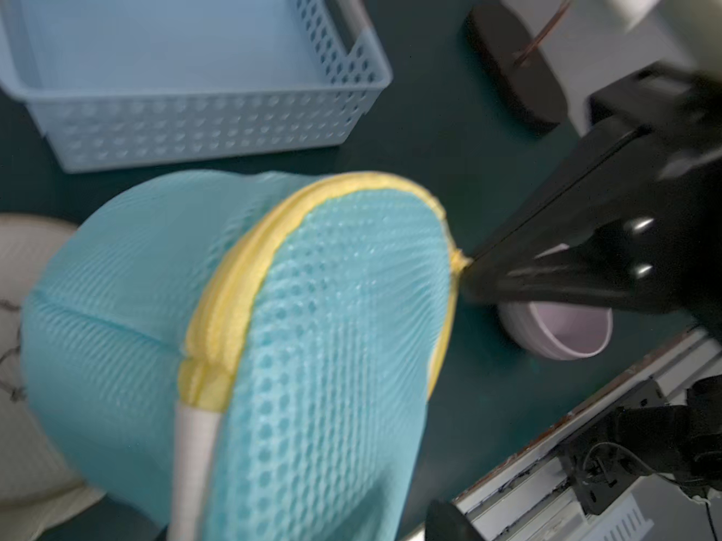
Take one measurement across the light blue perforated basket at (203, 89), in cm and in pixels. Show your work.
Physical size ≈ 28.0 cm
Edge pixels: (0, 85), (385, 85)
Size in the image = 385 - 0 = 385 px
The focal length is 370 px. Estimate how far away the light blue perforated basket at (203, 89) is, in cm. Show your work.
Depth = focal length * physical size / size in the image = 370 * 28.0 / 385 = 26.9 cm
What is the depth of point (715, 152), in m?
0.112
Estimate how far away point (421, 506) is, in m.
0.321
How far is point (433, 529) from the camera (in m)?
0.086
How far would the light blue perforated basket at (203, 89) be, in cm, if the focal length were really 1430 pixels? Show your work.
Depth = focal length * physical size / size in the image = 1430 * 28.0 / 385 = 104.0 cm
